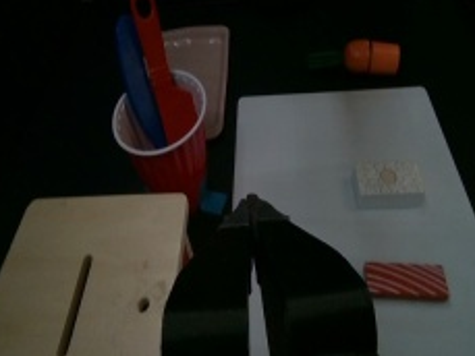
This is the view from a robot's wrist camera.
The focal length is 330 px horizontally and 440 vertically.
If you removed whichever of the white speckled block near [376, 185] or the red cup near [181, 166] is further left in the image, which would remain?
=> The white speckled block.
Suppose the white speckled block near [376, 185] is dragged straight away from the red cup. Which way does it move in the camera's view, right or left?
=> Right.
